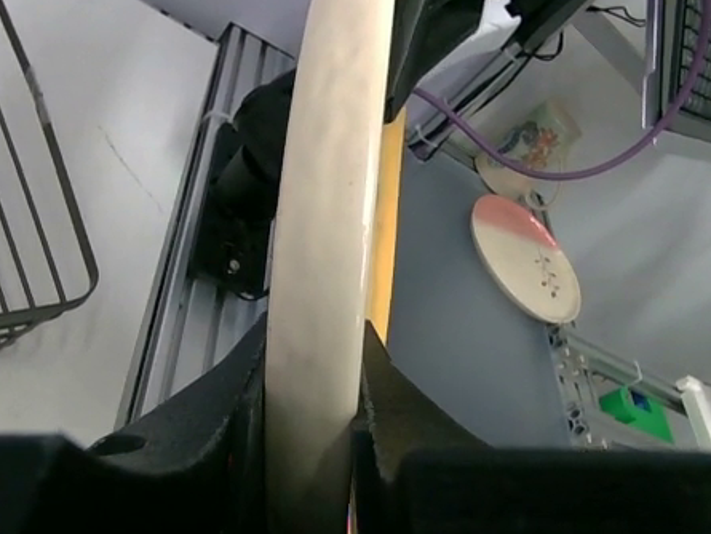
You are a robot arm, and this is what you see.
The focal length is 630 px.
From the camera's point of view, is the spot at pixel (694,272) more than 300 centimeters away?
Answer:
no
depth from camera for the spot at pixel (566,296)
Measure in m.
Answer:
Its depth is about 0.906 meters.
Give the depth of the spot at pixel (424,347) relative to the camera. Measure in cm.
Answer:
It's 67.2 centimeters away.
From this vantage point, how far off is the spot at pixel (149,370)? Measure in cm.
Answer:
It's 46.4 centimeters away.
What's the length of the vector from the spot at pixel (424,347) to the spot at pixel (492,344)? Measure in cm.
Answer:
I'd say 12.3 centimeters.
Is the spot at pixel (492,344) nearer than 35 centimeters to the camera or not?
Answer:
no
